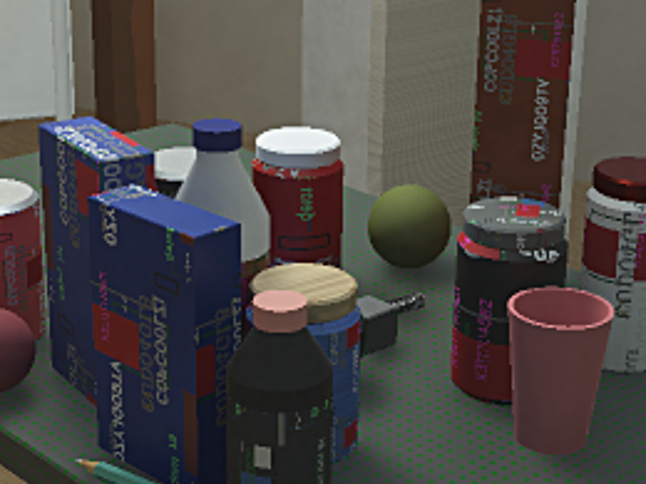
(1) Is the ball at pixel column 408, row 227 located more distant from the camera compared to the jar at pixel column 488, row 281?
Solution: yes
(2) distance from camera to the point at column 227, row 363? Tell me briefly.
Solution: Close to 829 mm.
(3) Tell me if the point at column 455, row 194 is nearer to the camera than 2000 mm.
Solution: no
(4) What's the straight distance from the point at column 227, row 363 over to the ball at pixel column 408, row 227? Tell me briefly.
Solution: Just about 380 mm.
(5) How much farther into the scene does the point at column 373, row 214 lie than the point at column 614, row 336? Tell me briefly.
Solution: 179 mm.
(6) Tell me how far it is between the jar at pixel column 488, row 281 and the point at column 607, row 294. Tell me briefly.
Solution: That's roughly 107 mm.
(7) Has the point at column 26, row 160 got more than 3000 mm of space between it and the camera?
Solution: no
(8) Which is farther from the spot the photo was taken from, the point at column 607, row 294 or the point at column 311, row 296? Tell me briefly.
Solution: It's the point at column 607, row 294.
